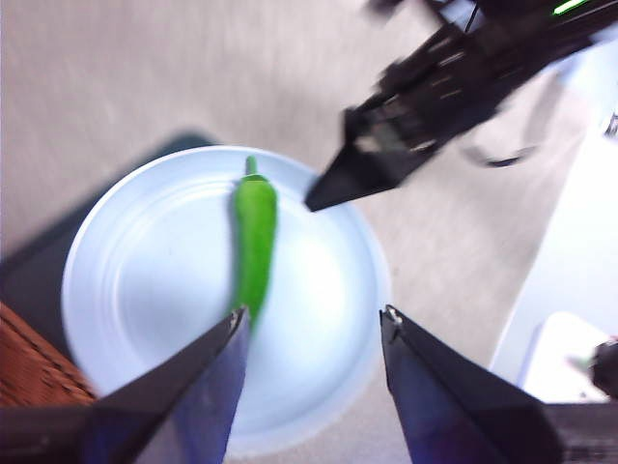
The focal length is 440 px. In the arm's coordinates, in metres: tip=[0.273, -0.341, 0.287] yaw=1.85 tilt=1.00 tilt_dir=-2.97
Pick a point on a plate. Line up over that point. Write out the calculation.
Plate: pixel (175, 291)
Spot straight below the gripper: below the picture
Gap right in the picture ≈ -0.072 m
Gap up in the picture ≈ 0.090 m
Picture right, in the arm's axes = (cos(yaw), sin(yaw)) = (cos(1.85), sin(1.85)) = (-0.276, 0.961)
Picture up, in the arm's axes = (-sin(yaw), cos(yaw)) = (-0.961, -0.276)
Move = gap right · picture right + gap up · picture up = -0.072 · (-0.276, 0.961) + 0.090 · (-0.961, -0.276) = (-0.067, -0.094) m
Target = tip + move = (0.273, -0.341) + (-0.067, -0.094) = (0.206, -0.435) m
Length of the move = √((-0.067)² + (-0.094)²) = 0.115 m
Lined up already (within 0.02 m)? 0.115 ≥ 0.02, so no
